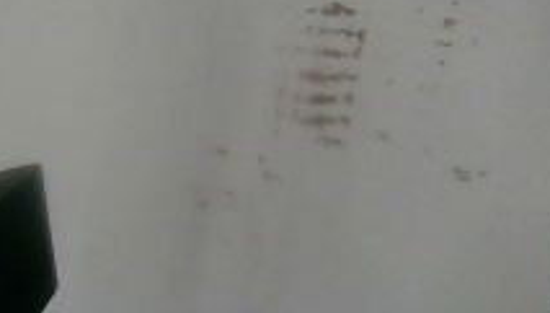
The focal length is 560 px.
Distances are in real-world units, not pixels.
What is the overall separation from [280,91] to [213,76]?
0.04 meters

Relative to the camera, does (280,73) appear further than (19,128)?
No

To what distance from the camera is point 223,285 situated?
31.2 centimetres

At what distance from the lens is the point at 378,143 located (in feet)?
0.95

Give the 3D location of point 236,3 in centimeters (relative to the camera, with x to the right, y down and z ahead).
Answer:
(-2.1, -7.9, 29.4)

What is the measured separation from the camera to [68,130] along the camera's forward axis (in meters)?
0.32

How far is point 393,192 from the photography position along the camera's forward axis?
11.49 inches

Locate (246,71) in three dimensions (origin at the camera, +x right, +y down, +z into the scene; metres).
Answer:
(-0.015, -0.045, 0.297)

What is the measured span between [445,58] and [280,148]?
0.09m

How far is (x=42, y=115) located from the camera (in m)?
0.32

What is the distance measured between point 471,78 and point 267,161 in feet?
0.36

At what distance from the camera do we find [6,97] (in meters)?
0.32

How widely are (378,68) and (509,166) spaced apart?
0.08m

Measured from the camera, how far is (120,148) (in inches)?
12.32

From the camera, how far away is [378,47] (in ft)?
0.94

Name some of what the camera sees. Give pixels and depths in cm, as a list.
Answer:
- brown smudges (329, 76): 29.0 cm

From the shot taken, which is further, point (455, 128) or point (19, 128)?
point (19, 128)
